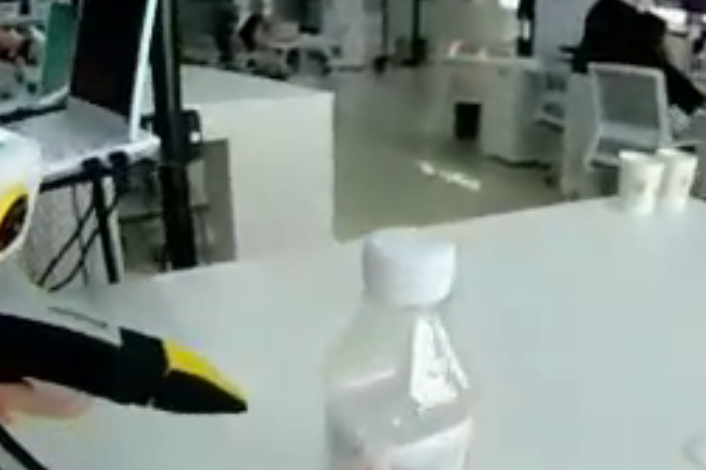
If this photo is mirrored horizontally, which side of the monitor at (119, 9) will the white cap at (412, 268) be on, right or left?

left

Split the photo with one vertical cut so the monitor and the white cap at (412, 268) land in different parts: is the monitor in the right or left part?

left

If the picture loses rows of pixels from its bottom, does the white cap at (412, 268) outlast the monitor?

no

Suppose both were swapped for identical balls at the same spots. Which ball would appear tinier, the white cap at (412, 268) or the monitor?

the monitor

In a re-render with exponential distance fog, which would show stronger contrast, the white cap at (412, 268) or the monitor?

the white cap

